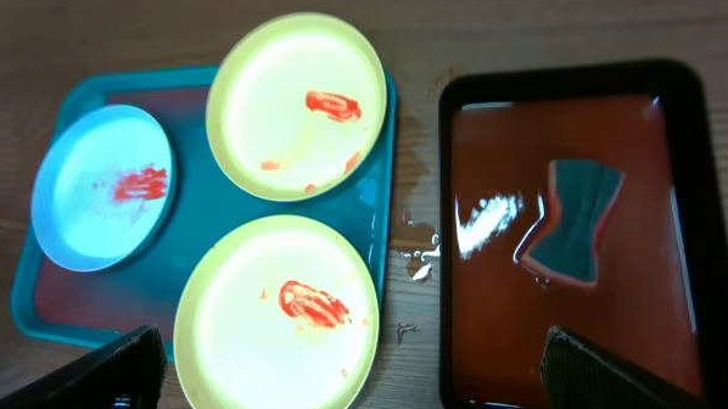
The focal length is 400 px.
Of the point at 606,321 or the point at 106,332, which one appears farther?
the point at 106,332

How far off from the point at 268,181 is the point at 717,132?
0.38 m

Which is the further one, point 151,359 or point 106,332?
point 106,332

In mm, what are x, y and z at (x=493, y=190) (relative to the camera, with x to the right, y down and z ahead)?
(111, -12, 342)

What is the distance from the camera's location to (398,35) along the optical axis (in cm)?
40.0

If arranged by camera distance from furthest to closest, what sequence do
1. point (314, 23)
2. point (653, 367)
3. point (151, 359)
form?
point (314, 23)
point (653, 367)
point (151, 359)

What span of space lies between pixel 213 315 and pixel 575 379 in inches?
13.41

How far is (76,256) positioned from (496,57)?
1.575 feet

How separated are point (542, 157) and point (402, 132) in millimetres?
124

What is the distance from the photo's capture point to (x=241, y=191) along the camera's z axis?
398 mm

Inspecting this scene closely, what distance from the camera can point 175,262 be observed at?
1.302 feet

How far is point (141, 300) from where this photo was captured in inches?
15.56

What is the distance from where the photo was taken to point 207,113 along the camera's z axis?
39.6cm

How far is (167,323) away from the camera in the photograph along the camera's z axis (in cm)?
38.3

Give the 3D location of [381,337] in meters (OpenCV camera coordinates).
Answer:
(0.015, 0.113, 0.337)

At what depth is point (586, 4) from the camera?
364mm

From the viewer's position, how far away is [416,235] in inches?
13.78

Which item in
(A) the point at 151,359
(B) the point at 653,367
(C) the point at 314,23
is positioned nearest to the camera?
(A) the point at 151,359

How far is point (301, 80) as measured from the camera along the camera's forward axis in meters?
0.39

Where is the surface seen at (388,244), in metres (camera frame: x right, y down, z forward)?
(0.022, 0.035, 0.353)

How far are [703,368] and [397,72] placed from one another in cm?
33.7

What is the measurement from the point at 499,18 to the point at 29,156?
1.890ft
